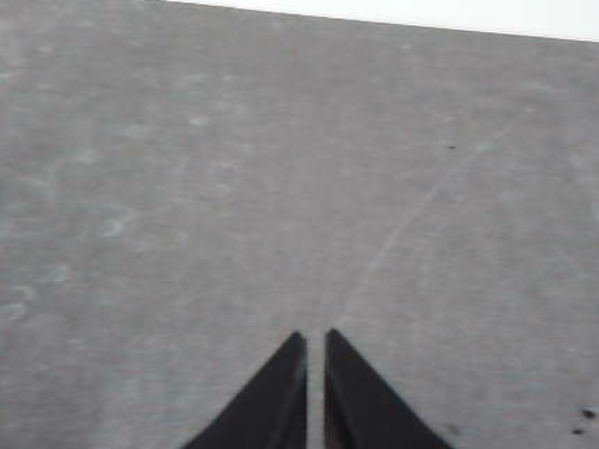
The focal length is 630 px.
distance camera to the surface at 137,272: 0.32 m.
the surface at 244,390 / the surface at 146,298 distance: 0.21 m.
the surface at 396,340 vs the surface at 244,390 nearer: The surface at 244,390.
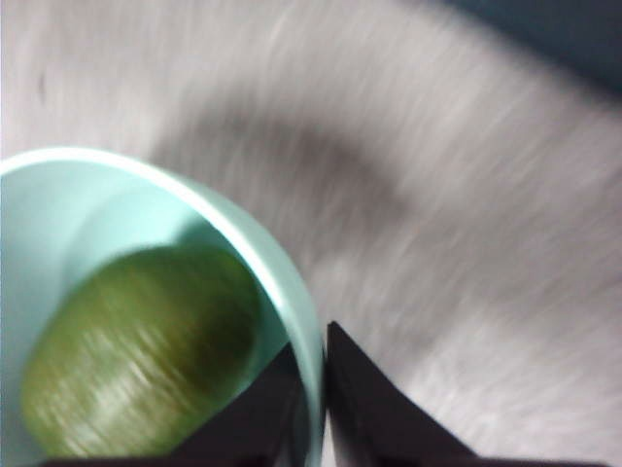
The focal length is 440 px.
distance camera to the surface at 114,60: 0.16 m.
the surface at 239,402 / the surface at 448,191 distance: 0.09 m.
